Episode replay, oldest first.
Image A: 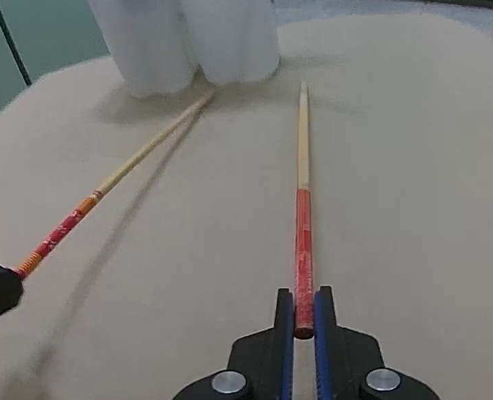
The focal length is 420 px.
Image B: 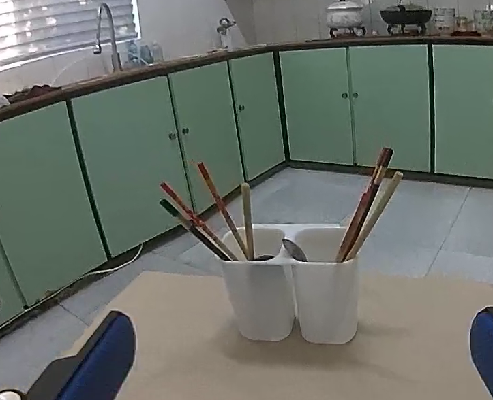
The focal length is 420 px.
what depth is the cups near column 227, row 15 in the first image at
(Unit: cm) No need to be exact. around 29 cm
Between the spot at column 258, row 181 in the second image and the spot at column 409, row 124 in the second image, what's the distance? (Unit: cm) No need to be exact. around 93 cm
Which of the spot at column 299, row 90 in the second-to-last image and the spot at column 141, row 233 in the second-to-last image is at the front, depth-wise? the spot at column 141, row 233 in the second-to-last image
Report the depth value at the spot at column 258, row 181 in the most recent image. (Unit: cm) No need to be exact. around 245 cm
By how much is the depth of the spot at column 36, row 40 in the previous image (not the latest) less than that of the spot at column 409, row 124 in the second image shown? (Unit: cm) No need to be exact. 70 cm
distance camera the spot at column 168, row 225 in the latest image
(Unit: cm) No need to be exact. around 190 cm
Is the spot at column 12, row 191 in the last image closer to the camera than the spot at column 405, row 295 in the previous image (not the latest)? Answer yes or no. no
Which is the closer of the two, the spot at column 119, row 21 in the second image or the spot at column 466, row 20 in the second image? the spot at column 466, row 20 in the second image
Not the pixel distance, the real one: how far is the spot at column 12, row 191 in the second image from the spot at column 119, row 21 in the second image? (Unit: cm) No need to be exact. around 126 cm
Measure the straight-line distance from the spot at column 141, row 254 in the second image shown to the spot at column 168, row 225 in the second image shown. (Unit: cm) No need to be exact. around 18 cm
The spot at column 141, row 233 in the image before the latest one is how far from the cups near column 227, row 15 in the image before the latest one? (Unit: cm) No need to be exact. around 17 cm
